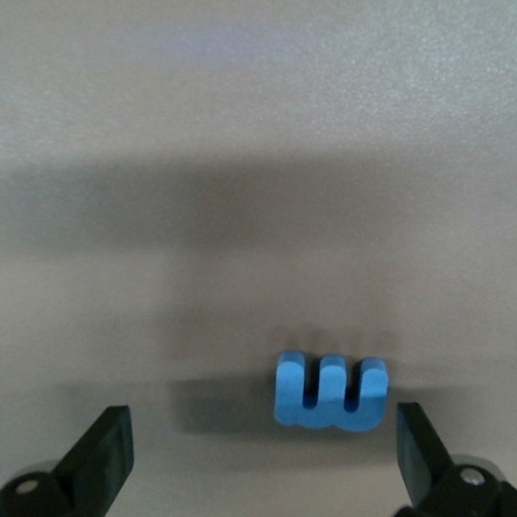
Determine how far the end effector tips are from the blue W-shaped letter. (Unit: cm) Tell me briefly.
Something like 3.0 centimetres.
